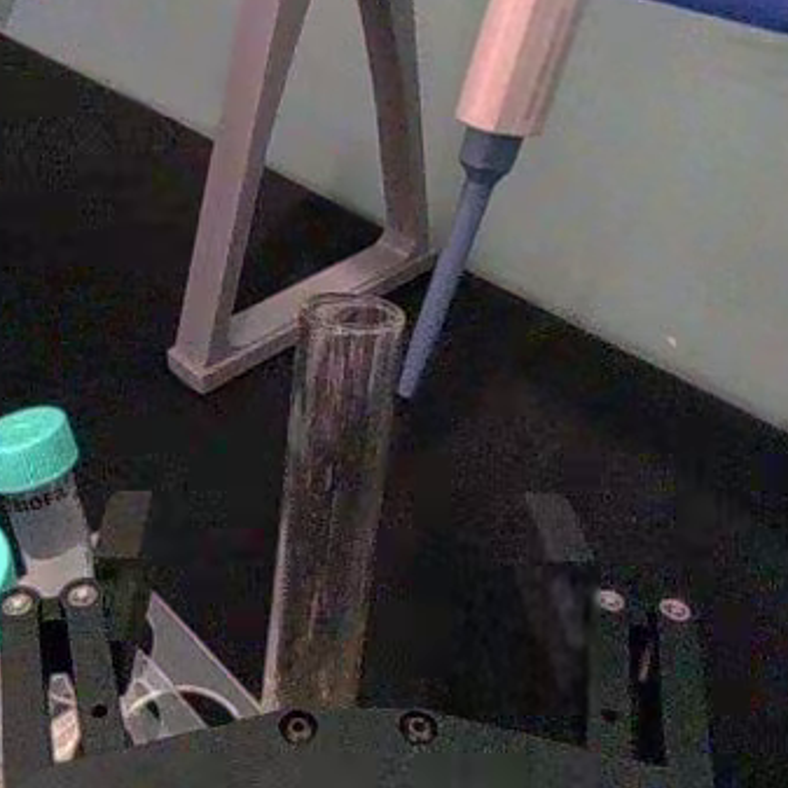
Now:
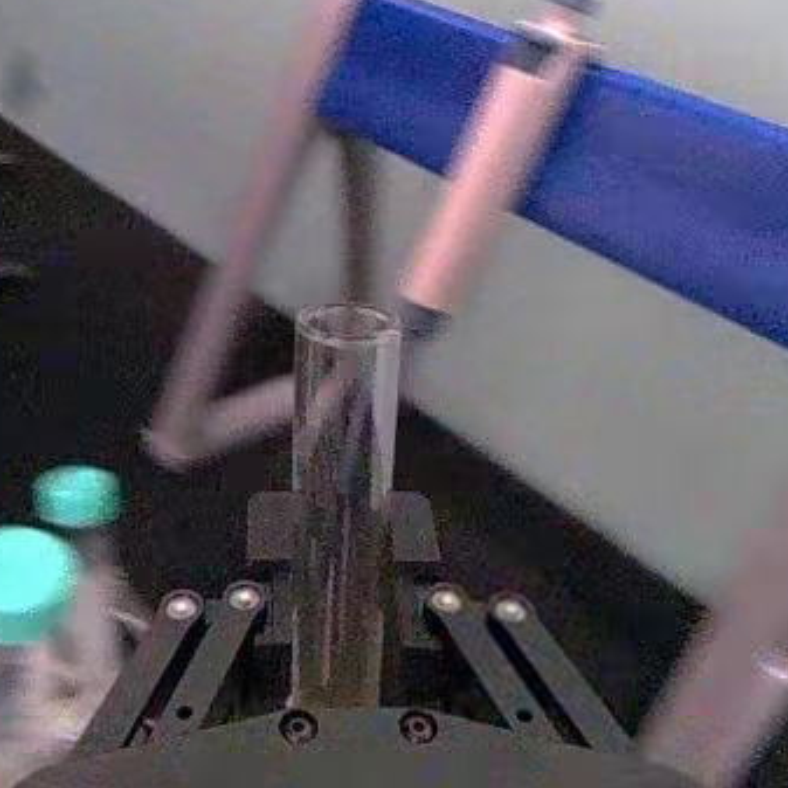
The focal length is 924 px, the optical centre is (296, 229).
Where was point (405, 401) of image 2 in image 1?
[470, 277]
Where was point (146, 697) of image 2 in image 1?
on the gripper
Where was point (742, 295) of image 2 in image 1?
out of view
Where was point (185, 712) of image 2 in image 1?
on the gripper
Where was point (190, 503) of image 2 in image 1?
[219, 428]
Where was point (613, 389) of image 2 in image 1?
[734, 229]
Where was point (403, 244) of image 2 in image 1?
[447, 88]
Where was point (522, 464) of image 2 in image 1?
[622, 335]
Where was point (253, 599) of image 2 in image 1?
on the gripper
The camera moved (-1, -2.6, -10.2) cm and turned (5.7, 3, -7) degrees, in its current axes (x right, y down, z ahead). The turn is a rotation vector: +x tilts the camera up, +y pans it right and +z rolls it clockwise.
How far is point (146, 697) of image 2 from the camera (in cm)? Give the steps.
Same point in image 1: it moves with the camera, so can't triangulate
Estimated depth ~ 11.8 cm
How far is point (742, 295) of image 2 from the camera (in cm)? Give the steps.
Same point in image 1: out of view, so can't triangulate
Estimated depth ~ 32.0 cm
